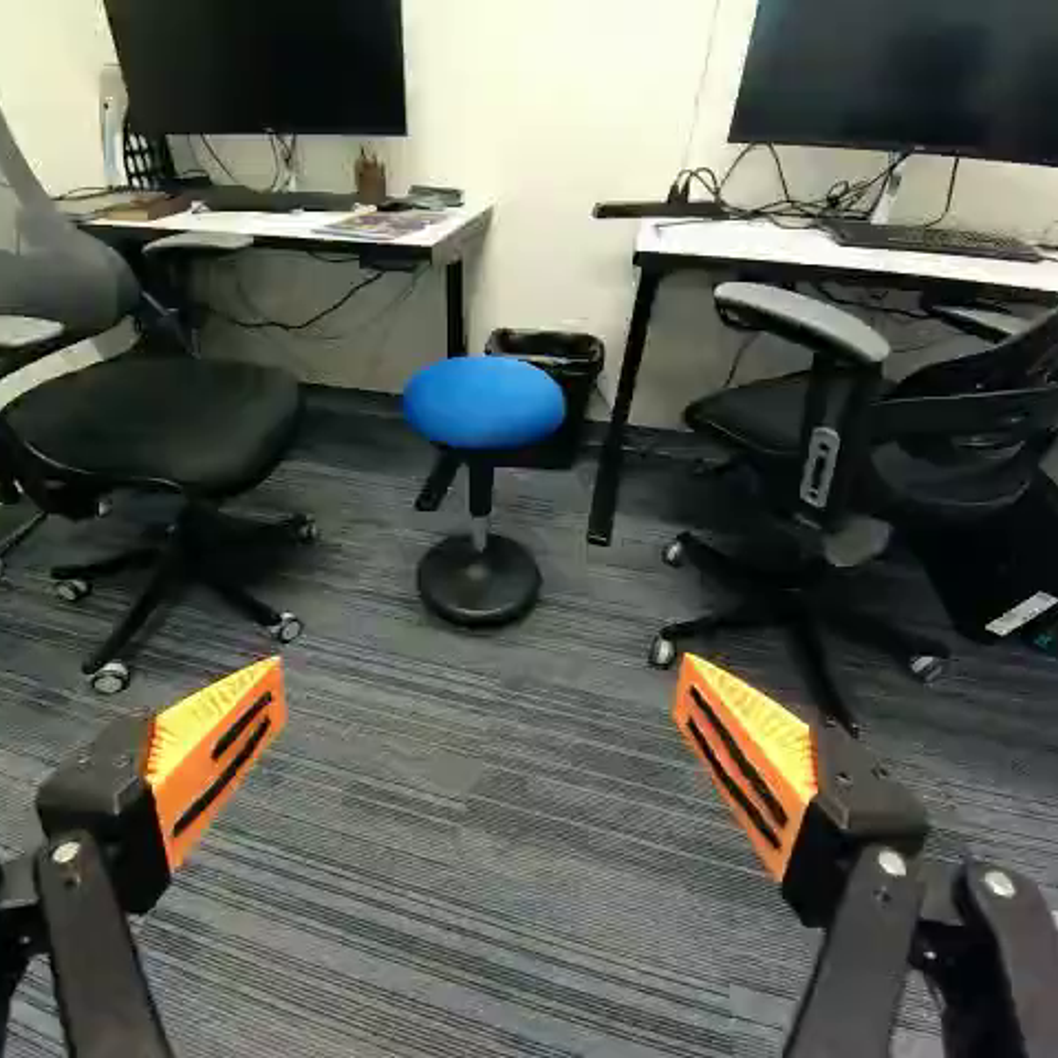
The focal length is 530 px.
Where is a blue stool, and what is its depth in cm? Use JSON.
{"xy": [479, 406], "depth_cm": 94.8}
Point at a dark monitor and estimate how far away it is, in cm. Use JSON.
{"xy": [210, 67], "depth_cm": 136.3}
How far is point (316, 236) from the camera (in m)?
1.23
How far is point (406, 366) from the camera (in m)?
2.03
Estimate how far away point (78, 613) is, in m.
1.33
